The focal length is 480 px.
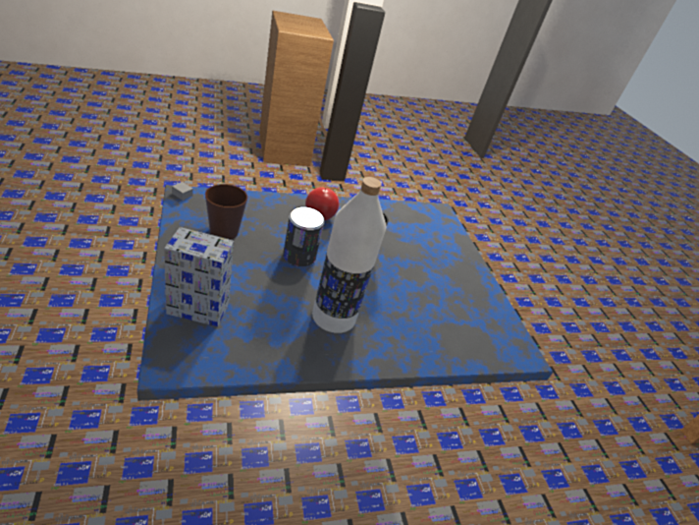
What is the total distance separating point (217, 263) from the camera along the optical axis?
0.781m

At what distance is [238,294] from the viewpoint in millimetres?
947

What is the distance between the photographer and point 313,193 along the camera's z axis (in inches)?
45.52

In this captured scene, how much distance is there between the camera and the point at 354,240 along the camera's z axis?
0.785 m

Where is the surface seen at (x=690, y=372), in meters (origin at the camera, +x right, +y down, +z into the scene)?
(1.638, 0.526, 2.353)

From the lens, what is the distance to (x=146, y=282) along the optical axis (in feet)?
6.663

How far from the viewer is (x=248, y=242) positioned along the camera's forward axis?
42.28 inches

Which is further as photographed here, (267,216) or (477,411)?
(477,411)

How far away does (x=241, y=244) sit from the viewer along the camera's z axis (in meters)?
1.063

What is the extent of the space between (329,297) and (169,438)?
1001mm

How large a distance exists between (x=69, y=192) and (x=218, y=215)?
5.825ft

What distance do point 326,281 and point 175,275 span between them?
10.18 inches

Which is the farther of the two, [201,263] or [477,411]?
[477,411]

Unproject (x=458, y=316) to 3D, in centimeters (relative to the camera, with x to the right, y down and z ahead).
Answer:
(23.4, 11.4, 103.9)

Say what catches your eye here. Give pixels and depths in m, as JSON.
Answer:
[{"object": "cup", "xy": [225, 216], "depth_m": 1.008}, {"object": "bottle", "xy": [349, 260], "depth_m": 0.812}, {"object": "can", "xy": [302, 237], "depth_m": 0.991}, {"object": "box", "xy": [197, 275], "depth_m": 0.803}]

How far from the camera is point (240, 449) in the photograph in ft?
5.170

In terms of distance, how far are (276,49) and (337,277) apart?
6.911 feet

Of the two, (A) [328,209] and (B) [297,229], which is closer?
(B) [297,229]
